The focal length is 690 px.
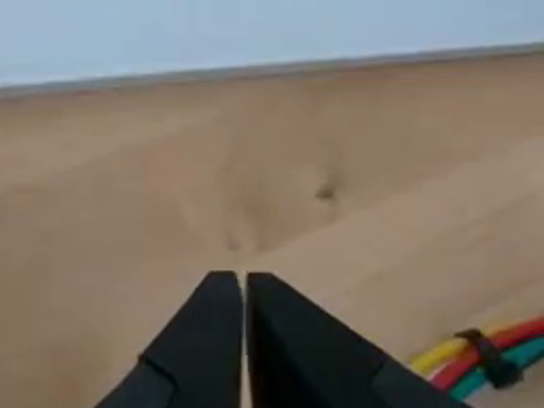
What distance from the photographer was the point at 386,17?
24.6 cm

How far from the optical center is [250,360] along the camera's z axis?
95mm

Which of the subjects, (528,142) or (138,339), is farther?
(528,142)

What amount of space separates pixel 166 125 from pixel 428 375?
107 mm

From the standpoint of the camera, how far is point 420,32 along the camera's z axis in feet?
0.820

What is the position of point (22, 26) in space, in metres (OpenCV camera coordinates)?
(-0.075, -0.053, 0.197)

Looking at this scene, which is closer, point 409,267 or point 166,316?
point 166,316

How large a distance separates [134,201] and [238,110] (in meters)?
0.046

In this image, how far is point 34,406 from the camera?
0.553 ft

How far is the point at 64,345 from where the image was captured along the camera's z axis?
0.576 feet

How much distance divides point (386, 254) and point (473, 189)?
0.141 feet

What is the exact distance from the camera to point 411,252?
8.78 inches

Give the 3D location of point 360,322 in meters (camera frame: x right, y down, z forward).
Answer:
(0.025, 0.035, 0.209)

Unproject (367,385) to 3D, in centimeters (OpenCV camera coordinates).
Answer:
(0.9, 1.8, 7.1)

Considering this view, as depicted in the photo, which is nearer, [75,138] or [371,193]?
[75,138]

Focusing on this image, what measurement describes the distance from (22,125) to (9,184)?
1.9cm

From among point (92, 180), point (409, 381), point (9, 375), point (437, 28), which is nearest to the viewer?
point (409, 381)

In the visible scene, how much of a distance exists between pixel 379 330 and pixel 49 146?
0.111 metres

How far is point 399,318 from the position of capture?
214 millimetres

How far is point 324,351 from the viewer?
7.9cm

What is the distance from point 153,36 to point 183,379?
0.527 feet

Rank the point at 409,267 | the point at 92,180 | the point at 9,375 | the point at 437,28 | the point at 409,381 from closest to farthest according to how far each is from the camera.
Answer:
the point at 409,381
the point at 9,375
the point at 92,180
the point at 409,267
the point at 437,28

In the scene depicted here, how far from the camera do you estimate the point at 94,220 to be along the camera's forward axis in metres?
0.189
